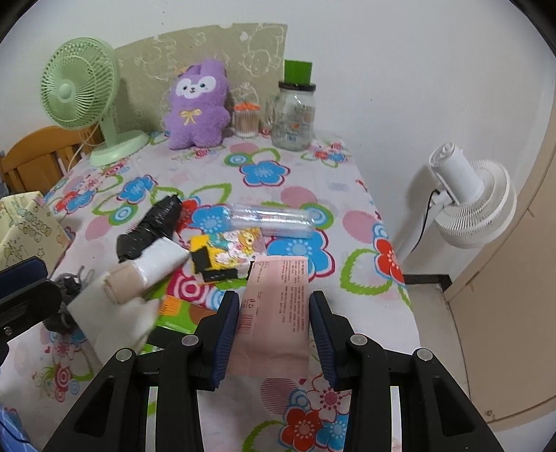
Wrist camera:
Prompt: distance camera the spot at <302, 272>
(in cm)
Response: 14.1 cm

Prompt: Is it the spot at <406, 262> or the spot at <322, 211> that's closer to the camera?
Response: the spot at <322, 211>

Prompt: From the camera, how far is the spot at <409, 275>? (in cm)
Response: 103.4 cm

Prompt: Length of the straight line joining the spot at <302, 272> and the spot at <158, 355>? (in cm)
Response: 9.8 cm

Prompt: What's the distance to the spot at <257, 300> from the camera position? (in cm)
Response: 12.2 cm

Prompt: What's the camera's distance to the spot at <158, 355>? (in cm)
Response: 6.7 cm

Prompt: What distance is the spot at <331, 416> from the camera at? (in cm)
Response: 12.6 cm

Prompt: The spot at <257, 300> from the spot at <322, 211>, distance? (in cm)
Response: 20.7 cm

